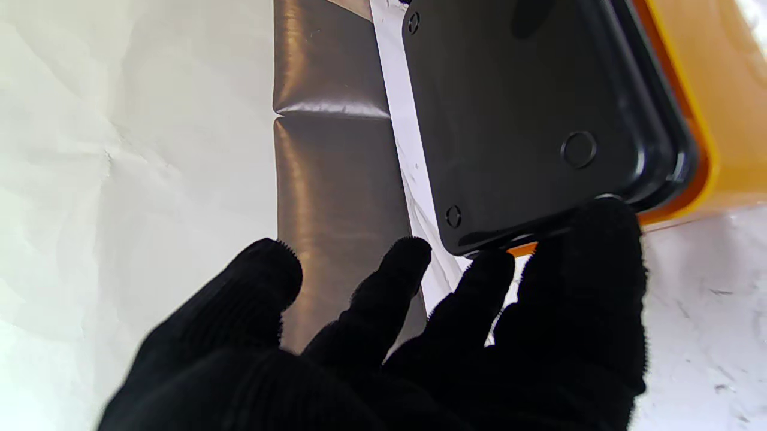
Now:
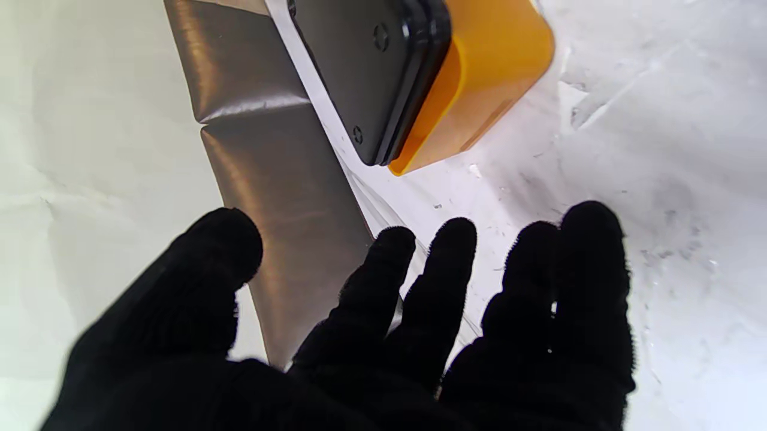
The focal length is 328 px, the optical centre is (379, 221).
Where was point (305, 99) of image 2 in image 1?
[385, 113]
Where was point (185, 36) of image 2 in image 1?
[285, 23]
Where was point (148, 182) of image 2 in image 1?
[210, 160]
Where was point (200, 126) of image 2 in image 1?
[275, 115]
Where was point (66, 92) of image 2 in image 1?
[158, 51]
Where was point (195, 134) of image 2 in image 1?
[267, 121]
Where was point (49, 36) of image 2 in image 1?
out of view
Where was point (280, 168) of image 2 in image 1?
[343, 179]
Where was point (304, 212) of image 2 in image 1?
[355, 232]
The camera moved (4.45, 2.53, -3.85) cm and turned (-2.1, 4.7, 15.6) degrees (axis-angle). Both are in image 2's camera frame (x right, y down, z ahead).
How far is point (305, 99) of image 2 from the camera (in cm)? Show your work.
In image 1: (385, 113)
Lens distortion: small
With the camera's turn undone = (385, 113) rotated by (2.1, -4.7, -15.6) degrees = (327, 105)
Shift in x = 327 - 305 = 22 px
Pixels from centre = 327 - 379 = -52 px
Depth = (focal length * move right - pixels from centre * move ahead) / shift = (328 * 4.45 - (-52) * (-3.85)) / 22 = (1459.6 - 200.2) / 22 = 1259.4 / 22 = 57.2 cm
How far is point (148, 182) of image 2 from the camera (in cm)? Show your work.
In image 1: (210, 160)
Lens distortion: small
With the camera's turn undone = (210, 160) rotated by (2.1, -4.7, -15.6) degrees = (161, 199)
Shift in y = 199 - 182 = 17 px
Pixels from centre = 199 - 221 = -22 px
Depth = (focal length * move down - pixels from centre * move ahead) / shift = (328 * 2.53 - (-22) * (-3.85)) / 17 = (829.84 - 84.7) / 17 = 745.14 / 17 = 43.8 cm
